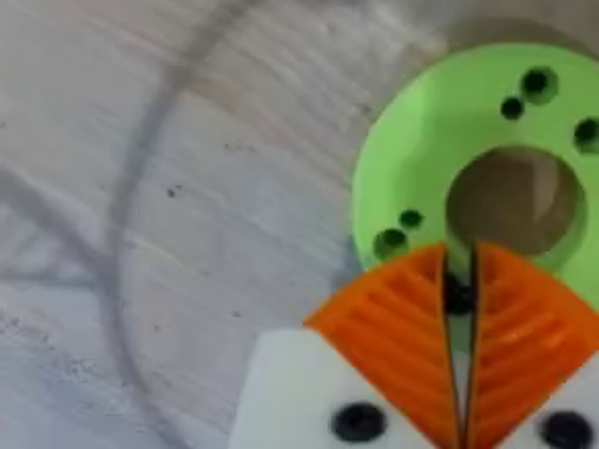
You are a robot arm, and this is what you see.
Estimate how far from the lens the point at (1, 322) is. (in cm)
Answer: Approximately 25.2 centimetres.
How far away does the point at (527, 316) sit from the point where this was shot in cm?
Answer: I'd estimate 16.5 centimetres.
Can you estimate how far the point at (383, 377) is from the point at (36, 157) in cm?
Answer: Somewhere around 13.2 centimetres.
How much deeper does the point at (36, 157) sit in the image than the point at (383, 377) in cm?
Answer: Approximately 8.1 centimetres.
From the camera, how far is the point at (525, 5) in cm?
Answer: Looks like 19.7 centimetres.
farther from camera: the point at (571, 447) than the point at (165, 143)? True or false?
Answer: False.
